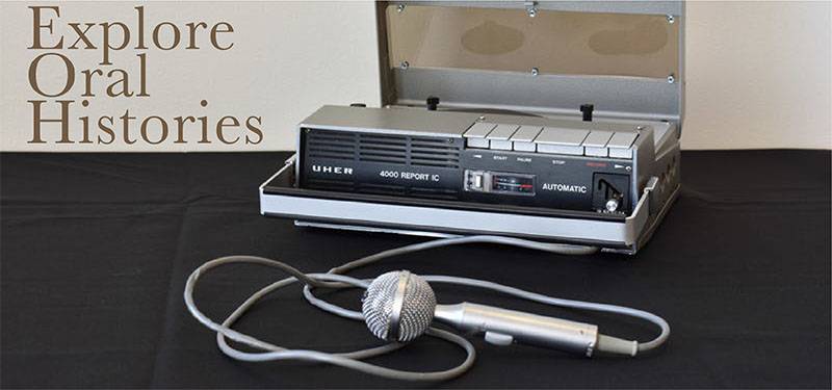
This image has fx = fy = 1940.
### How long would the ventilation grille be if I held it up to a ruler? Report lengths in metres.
0.1

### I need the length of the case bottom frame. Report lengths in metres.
0.3

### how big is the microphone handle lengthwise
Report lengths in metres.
0.1

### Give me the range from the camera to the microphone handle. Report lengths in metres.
1.2

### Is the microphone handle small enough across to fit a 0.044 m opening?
yes

